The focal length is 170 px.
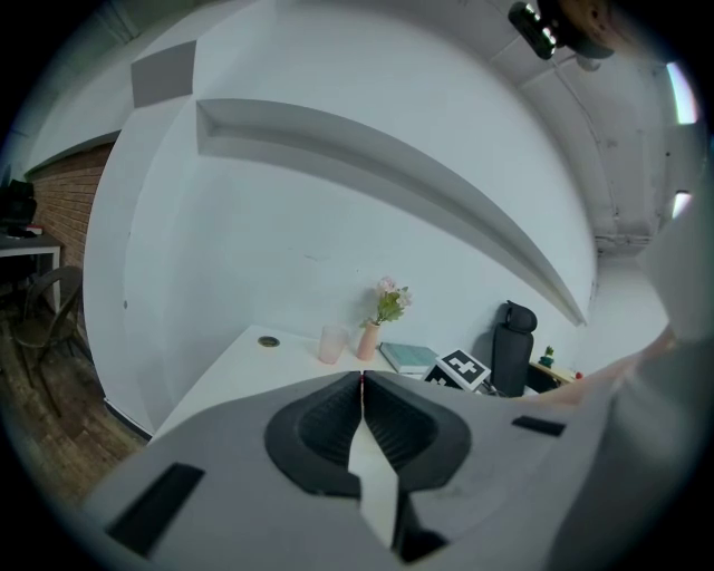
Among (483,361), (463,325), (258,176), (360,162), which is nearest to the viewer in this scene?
(258,176)

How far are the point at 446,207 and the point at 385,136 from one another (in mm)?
409

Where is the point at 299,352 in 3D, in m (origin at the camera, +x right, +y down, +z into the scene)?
(-0.176, 0.203, 0.469)

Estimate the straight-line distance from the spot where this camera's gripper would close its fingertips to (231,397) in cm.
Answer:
30.9

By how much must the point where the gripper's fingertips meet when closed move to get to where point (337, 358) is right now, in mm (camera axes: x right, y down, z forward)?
(-70, 163, 361)

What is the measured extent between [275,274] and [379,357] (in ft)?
1.57

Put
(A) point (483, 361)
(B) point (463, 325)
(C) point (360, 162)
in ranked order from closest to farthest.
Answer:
(C) point (360, 162) < (B) point (463, 325) < (A) point (483, 361)

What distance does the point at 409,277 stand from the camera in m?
0.66

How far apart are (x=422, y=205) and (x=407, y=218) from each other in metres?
0.09

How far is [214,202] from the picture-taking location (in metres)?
0.45

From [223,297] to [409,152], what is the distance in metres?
0.81

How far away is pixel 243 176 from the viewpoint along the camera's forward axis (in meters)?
0.47

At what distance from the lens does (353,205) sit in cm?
57.1

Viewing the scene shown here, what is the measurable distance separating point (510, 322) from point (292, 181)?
4.088 feet

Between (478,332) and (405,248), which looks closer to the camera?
(405,248)

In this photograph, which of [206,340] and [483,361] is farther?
[483,361]

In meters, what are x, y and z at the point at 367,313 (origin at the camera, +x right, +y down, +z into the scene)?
(0.035, 0.110, 0.640)

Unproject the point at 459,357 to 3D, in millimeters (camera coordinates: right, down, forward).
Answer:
(149, 107, 217)

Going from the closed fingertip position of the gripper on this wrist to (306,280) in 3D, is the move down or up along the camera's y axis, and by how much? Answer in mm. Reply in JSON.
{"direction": "up", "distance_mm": 71}

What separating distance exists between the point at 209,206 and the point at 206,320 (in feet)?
1.37

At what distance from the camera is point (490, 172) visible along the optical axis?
526 millimetres

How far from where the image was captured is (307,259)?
0.56 meters

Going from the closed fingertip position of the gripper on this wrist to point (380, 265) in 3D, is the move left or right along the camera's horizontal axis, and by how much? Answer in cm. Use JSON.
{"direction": "right", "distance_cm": 7.7}

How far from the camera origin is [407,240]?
63.8 cm

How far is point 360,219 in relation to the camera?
585 millimetres

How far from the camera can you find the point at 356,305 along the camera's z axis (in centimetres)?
62.5

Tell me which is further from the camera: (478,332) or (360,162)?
(478,332)
